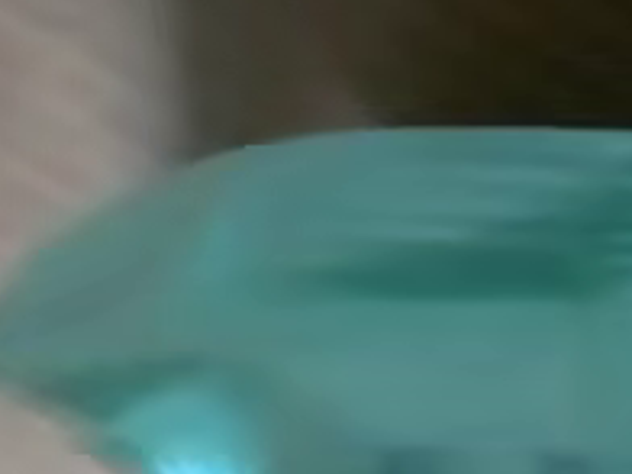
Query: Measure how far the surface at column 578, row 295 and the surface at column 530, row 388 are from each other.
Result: ~0.7 cm
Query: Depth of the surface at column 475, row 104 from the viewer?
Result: ~8.9 cm
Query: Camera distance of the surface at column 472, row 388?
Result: ~7.2 cm
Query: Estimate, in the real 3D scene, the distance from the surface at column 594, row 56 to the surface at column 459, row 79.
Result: ~1.2 cm
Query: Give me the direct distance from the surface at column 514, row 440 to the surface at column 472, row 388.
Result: ~0.5 cm
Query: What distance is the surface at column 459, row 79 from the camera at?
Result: ~8.8 cm
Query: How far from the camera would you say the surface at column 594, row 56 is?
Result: ~8.3 cm
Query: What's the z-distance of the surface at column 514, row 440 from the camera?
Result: ~7.1 cm
